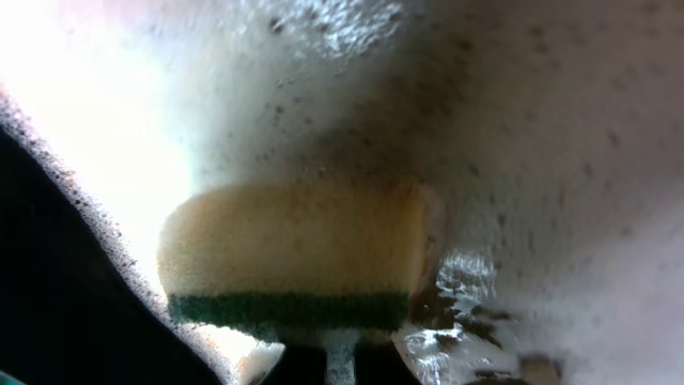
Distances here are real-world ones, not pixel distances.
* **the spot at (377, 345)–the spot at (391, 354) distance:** 5 mm
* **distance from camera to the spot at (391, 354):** 64 mm
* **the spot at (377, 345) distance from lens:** 68 mm
